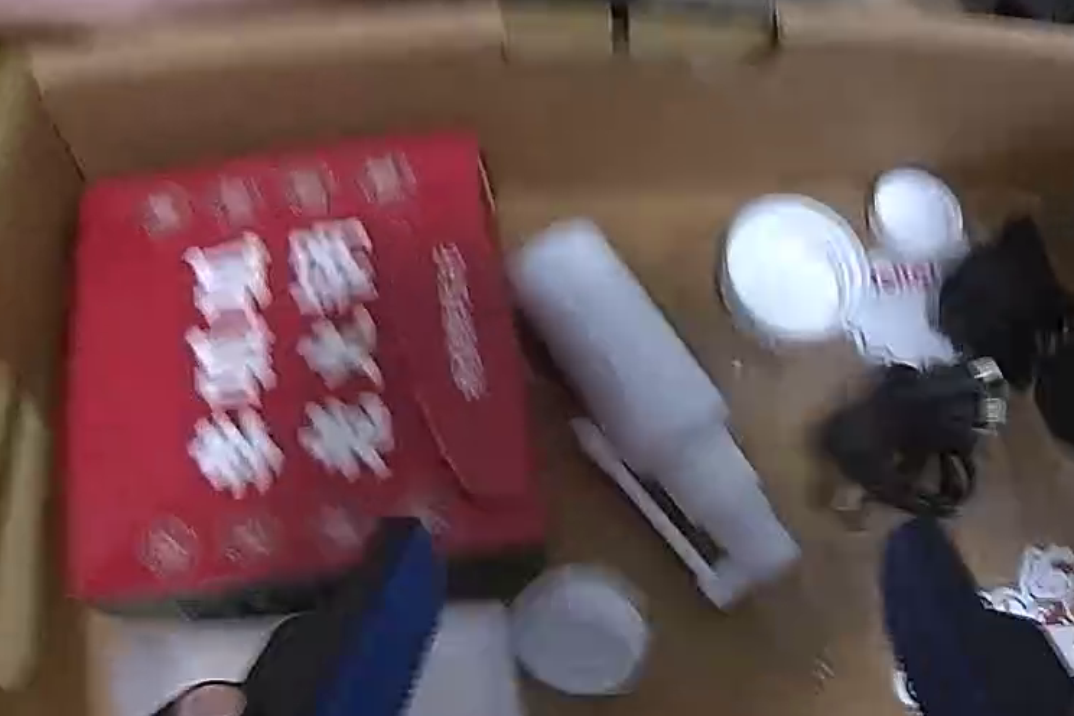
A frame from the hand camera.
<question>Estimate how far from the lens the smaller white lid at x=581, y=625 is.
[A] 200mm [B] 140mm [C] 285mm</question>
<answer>A</answer>
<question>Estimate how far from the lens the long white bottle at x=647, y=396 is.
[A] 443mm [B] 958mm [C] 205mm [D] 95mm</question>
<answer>C</answer>
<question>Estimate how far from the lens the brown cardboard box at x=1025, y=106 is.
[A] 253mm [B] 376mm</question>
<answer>A</answer>
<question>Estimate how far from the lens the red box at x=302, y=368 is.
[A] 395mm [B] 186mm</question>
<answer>B</answer>
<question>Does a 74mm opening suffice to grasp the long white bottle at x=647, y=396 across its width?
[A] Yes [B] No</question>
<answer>A</answer>
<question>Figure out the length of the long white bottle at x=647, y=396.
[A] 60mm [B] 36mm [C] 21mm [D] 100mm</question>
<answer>D</answer>
